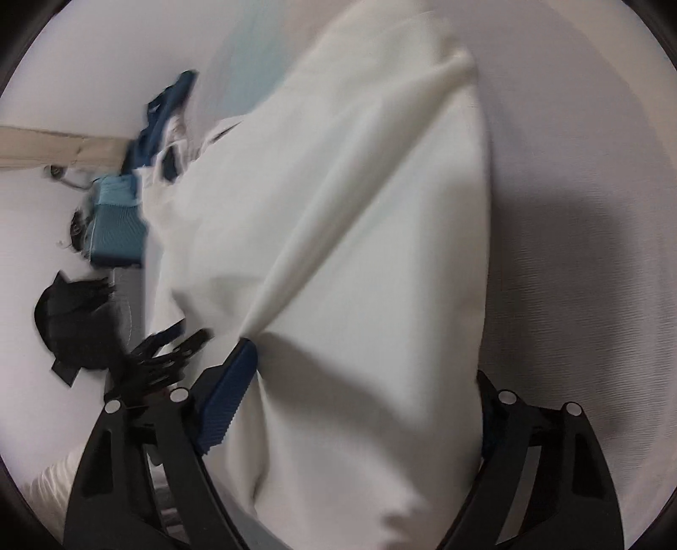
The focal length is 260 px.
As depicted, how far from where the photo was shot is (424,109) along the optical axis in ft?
0.33

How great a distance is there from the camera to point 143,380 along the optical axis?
7.73 inches

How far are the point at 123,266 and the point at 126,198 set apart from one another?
28.1cm

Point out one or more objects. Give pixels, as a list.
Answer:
- striped bedsheet (593, 212)

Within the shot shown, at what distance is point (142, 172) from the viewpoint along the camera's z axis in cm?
58.8

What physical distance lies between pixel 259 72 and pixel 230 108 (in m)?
0.07

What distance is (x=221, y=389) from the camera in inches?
3.28

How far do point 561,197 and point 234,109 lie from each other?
358 mm

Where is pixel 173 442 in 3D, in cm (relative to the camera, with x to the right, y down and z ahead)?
(-4.9, 4.7, 5.1)

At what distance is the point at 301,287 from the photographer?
0.12 metres

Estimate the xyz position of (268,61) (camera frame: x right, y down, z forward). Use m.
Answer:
(-0.094, -0.270, 0.230)

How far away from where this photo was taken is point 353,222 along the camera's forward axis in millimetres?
114

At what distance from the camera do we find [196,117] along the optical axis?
0.41m

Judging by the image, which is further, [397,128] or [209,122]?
[209,122]

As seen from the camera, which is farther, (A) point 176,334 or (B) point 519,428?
(A) point 176,334

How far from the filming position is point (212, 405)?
0.07 metres

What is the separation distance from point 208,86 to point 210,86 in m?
0.01

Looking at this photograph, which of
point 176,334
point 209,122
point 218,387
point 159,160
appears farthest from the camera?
point 159,160
